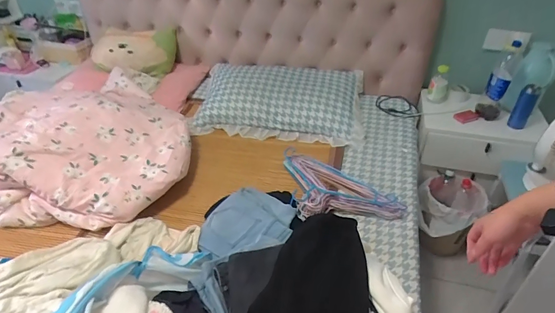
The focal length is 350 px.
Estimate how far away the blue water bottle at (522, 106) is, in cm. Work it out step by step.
Opposite edges: (535, 84), (513, 128)
Real size ≈ 19.7 cm
Size in pixels = √((535 − 513)² + (128 − 84)²) = 49 px
Depth = focal length × real size ÷ size in pixels = 350 × 19.7 ÷ 49 = 140.7 cm
